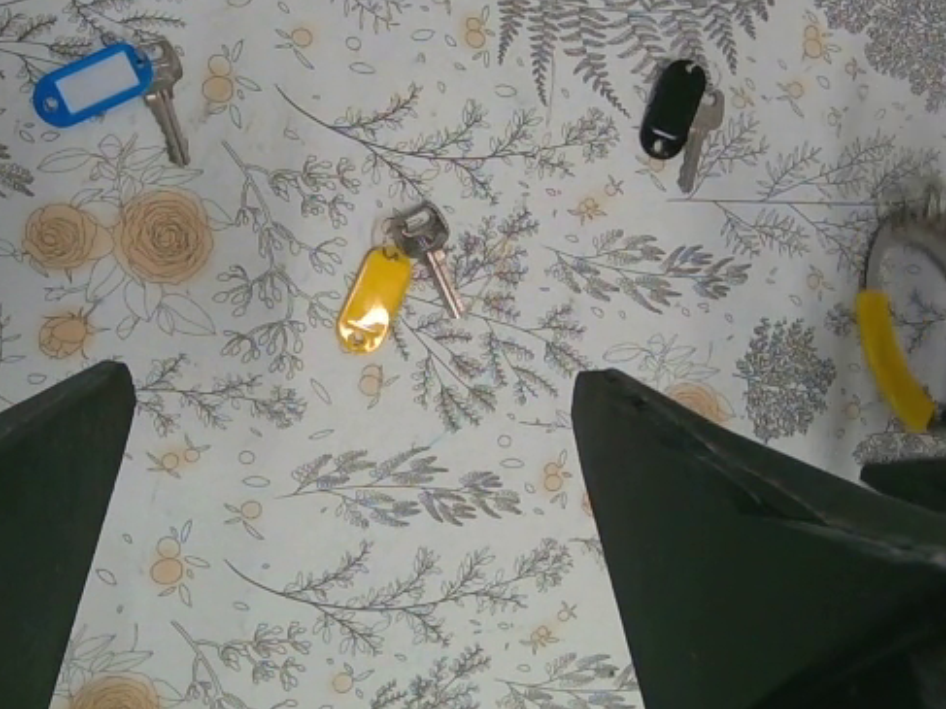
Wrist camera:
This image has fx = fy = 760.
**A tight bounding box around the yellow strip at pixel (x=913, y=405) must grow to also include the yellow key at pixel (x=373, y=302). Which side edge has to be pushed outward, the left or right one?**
Left

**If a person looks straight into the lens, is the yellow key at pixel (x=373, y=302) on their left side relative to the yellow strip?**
No

